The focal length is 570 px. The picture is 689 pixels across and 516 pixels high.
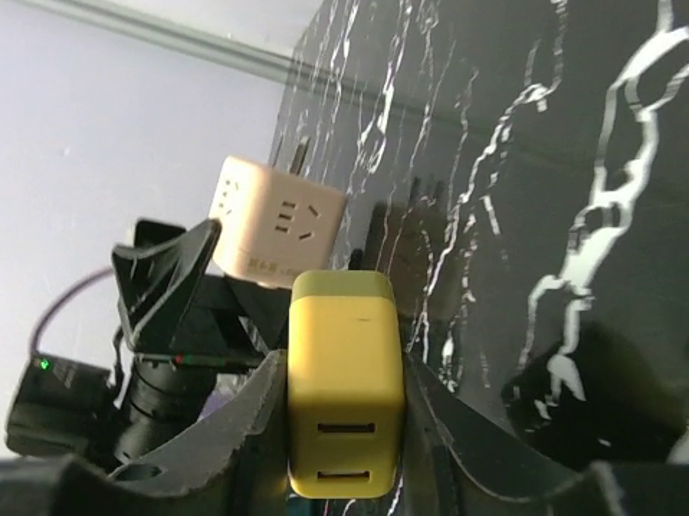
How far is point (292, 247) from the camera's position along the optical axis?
0.290 metres

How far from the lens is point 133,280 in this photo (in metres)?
0.351

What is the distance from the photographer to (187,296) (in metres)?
0.307

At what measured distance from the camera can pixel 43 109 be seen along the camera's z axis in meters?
0.780

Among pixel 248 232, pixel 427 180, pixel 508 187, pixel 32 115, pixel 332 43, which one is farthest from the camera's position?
pixel 32 115

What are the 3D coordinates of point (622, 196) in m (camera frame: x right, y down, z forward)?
(0.060, -0.013, 0.120)

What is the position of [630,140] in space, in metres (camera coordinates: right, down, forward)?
(0.062, -0.026, 0.122)

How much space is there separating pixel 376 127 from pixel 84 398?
0.843 ft

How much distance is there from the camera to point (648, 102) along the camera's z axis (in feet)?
0.392

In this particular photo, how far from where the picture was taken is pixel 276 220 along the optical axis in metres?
0.284

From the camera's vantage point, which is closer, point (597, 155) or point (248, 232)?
point (597, 155)

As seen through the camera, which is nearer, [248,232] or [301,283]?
[301,283]

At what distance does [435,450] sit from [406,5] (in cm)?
28.1

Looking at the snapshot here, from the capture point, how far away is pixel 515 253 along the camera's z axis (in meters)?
0.154

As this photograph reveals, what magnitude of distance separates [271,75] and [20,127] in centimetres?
35.0

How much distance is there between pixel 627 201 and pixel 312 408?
0.080 metres

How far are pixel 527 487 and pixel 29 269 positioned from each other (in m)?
0.861

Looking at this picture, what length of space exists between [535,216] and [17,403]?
13.79 inches

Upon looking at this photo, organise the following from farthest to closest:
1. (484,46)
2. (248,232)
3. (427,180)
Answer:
(248,232) → (427,180) → (484,46)

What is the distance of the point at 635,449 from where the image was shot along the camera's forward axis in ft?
0.331

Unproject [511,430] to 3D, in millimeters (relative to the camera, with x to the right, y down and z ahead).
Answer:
(42, 43, 138)

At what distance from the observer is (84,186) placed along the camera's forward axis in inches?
31.45

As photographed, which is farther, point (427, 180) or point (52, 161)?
point (52, 161)
